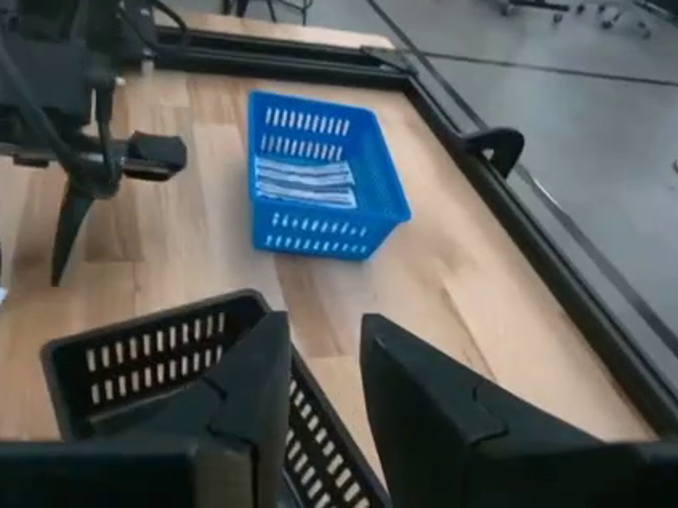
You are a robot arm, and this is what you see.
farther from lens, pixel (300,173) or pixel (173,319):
Pixel (300,173)
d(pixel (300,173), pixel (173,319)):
23.9 cm
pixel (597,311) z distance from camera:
41.4 cm
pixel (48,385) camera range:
20.8 cm
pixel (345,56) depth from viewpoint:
65.5 cm
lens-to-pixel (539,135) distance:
273.5 cm
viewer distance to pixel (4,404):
24.8 cm
